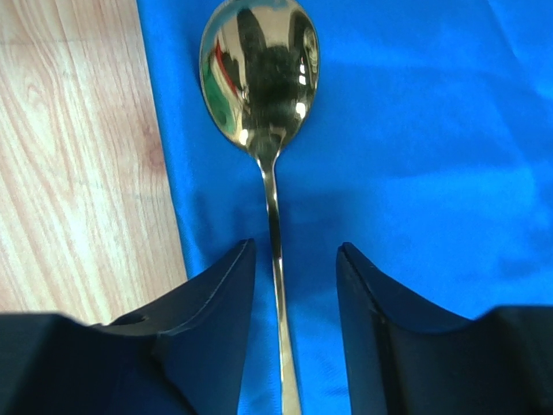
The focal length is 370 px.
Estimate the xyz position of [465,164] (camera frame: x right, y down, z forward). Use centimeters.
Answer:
(8.3, -1.9, 15.9)

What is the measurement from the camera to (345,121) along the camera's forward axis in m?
0.144

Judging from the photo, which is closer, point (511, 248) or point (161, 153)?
point (161, 153)

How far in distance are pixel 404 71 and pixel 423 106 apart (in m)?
0.017

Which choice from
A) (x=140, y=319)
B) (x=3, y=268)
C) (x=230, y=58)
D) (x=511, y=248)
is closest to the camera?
(x=140, y=319)

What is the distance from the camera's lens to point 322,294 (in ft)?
0.546

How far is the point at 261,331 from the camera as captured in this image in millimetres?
166

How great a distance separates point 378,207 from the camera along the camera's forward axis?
0.519 ft

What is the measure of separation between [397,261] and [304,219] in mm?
50

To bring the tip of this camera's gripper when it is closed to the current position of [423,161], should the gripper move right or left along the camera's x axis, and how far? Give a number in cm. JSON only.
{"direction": "right", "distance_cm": 5.6}

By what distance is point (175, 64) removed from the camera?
0.413 feet

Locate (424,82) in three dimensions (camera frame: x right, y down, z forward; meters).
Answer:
(0.059, -0.050, 0.144)

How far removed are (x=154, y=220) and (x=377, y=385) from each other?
4.10 inches

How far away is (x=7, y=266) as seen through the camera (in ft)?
0.459

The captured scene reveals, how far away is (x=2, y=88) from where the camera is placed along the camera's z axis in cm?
12.2

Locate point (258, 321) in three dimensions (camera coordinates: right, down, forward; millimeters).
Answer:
(-8, 50, 164)

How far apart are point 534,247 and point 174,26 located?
19.1 centimetres

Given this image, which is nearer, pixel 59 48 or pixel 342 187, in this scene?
pixel 59 48

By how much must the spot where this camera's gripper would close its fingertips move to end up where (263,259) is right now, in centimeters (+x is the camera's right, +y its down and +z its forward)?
(-1.2, 0.5, 0.6)

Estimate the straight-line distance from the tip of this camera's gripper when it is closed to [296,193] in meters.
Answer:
0.022

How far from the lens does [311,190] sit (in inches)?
5.91

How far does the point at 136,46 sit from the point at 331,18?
0.068 metres

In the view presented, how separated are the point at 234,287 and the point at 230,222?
0.048 meters

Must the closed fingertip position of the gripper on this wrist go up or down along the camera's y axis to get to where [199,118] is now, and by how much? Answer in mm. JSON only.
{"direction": "up", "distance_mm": 48}

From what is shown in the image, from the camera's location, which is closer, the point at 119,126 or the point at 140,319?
the point at 140,319

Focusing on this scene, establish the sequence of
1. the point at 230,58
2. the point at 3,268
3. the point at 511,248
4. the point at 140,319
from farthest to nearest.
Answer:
the point at 511,248 > the point at 3,268 > the point at 230,58 > the point at 140,319

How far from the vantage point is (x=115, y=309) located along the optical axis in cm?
15.2
